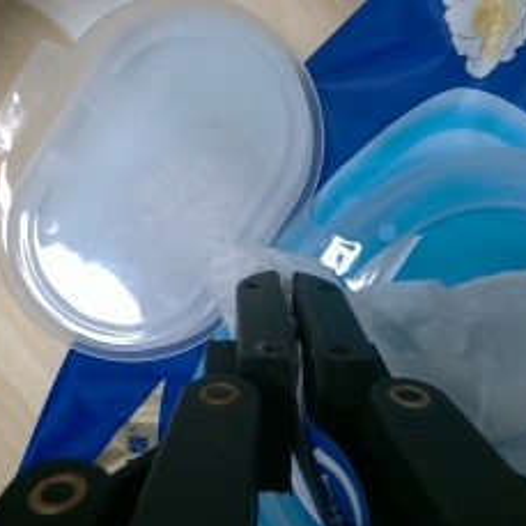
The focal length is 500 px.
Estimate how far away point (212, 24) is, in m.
0.115
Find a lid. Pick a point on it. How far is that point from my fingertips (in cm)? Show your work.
Where the fingertips would meet: at (273, 304), depth ≈ 11.2 cm
Lid: at (164, 157), depth ≈ 11.9 cm
Forward = object depth − fingertip depth = 11.9 − 11.2 = 0.7 cm
Right of the fingertips ≈ -2.5 cm
Down from the fingertips ≈ -3.5 cm
Total distance = √(forward² + right² + down²) = √(0.7² + (-2.5)² + (-3.5)²) = 4.4 cm
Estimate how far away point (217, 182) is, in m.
0.121
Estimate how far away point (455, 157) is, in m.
0.112
